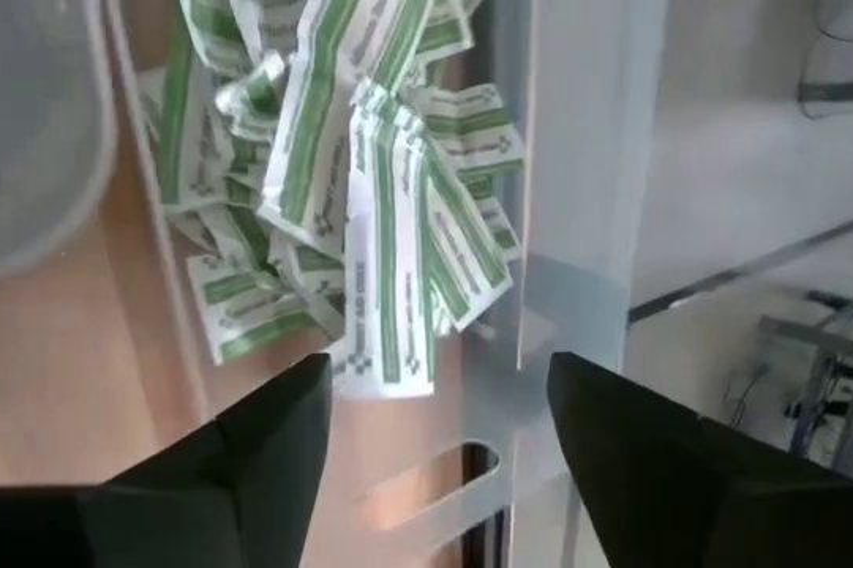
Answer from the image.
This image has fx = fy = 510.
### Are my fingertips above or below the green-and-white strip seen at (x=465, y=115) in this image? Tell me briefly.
The fingertips appear below the green-and-white strip seen at (x=465, y=115) in the image.

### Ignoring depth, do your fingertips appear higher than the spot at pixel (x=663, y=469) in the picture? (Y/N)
Y.

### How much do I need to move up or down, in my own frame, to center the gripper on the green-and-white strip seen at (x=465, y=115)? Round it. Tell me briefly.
5cm up relative to the gripper axis.

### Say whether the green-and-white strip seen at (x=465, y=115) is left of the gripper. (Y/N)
N.

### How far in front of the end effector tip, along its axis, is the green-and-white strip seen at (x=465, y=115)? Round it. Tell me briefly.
About 9cm, forward only.

